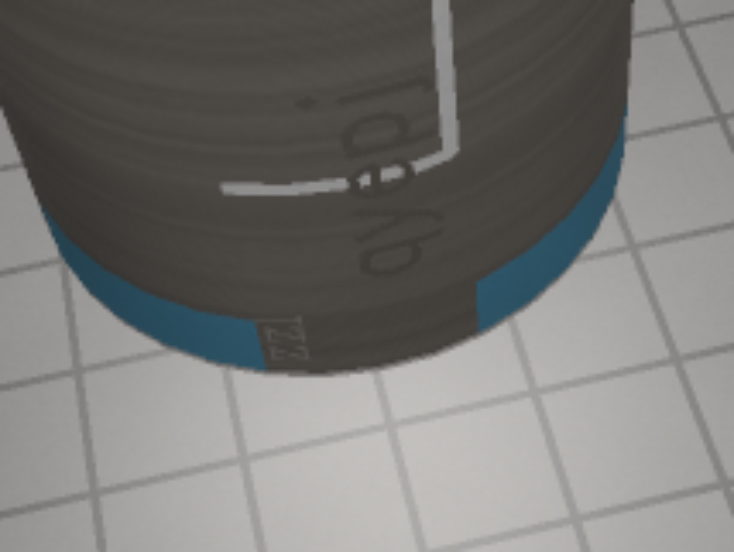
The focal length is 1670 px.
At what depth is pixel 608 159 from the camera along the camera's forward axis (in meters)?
0.193

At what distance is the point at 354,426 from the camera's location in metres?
0.191

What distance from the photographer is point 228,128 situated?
15.7 cm

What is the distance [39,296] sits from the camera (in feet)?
0.676
